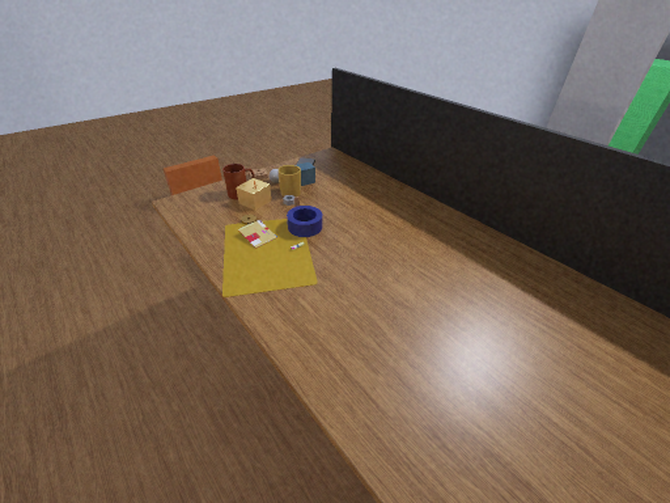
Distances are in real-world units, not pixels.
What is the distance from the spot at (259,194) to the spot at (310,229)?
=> Approximately 10.2 inches.
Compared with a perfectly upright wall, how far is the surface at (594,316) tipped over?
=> Approximately 90°.
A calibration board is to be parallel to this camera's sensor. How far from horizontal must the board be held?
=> Approximately 51°.
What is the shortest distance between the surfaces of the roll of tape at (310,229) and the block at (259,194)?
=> Approximately 5.9 inches.
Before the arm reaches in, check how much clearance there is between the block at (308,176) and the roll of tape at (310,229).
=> Approximately 8.9 inches.
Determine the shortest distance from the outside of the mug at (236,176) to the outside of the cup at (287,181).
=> Approximately 3.8 inches.
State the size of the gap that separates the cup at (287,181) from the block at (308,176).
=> Approximately 0.9 inches.
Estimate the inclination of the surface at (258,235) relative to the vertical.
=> Approximately 80°.
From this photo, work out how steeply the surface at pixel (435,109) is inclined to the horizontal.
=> Approximately 90°.
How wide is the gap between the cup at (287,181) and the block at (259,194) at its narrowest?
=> Approximately 1.8 inches.
